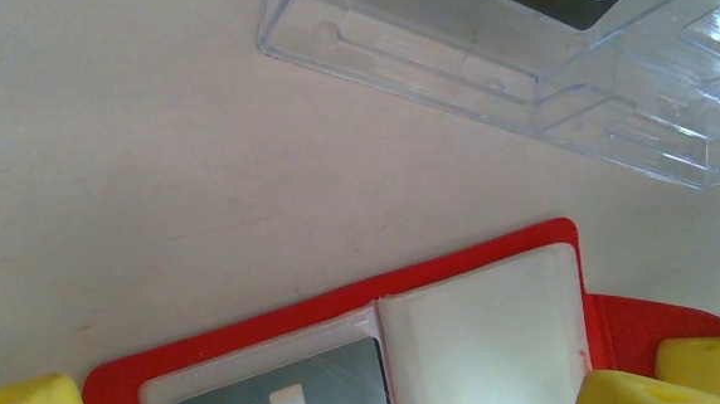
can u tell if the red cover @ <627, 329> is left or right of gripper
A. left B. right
B

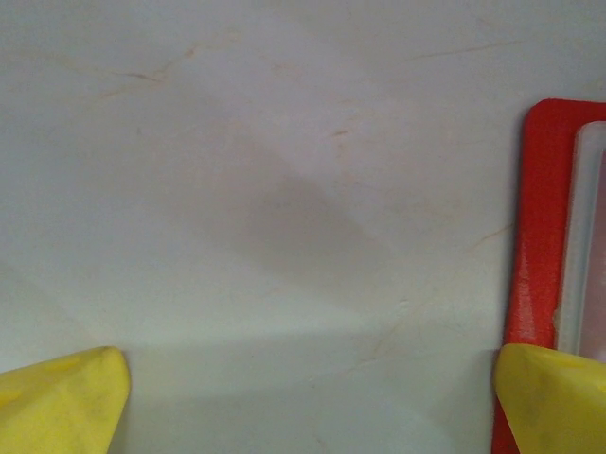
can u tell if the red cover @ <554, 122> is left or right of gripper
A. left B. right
B

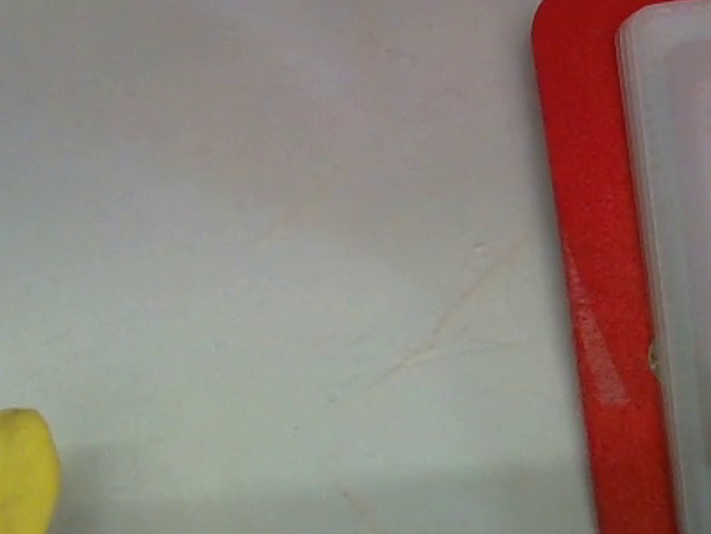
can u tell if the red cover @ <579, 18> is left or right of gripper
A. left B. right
B

